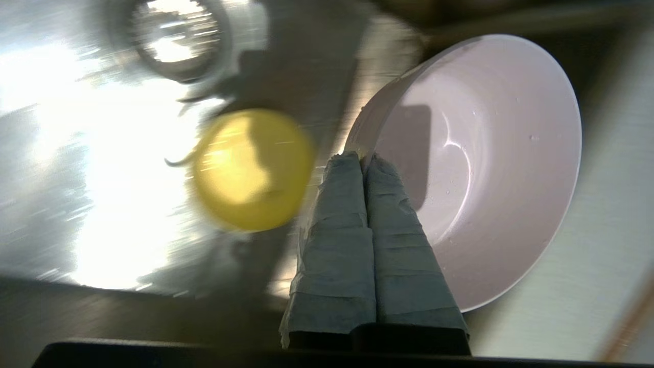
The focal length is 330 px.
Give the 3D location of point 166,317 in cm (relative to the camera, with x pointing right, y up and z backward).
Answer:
(-17.7, -14.4, -35.4)

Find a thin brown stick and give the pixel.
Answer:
[630, 319]

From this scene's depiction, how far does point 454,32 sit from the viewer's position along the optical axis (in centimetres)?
33.4

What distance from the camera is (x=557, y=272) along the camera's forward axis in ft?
0.779

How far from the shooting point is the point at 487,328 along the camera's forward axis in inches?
9.24

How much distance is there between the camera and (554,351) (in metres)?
0.241

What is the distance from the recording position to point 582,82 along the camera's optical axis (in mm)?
229

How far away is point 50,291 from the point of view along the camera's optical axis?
1.048ft

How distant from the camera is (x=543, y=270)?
0.236 m

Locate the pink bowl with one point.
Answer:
(490, 168)

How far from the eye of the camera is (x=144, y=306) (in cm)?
34.5
